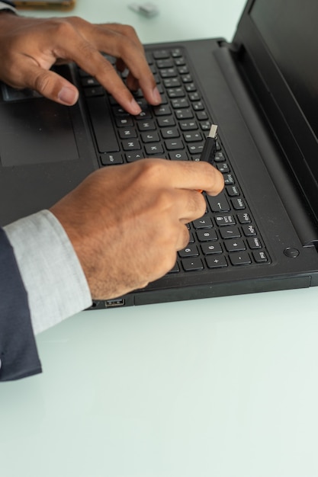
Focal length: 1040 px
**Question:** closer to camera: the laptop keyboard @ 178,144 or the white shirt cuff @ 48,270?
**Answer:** white shirt cuff

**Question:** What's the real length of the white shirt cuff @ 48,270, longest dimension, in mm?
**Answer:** 107

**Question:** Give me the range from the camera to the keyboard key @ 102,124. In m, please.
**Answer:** 1.296

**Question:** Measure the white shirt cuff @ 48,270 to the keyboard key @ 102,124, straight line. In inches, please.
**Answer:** 12.8

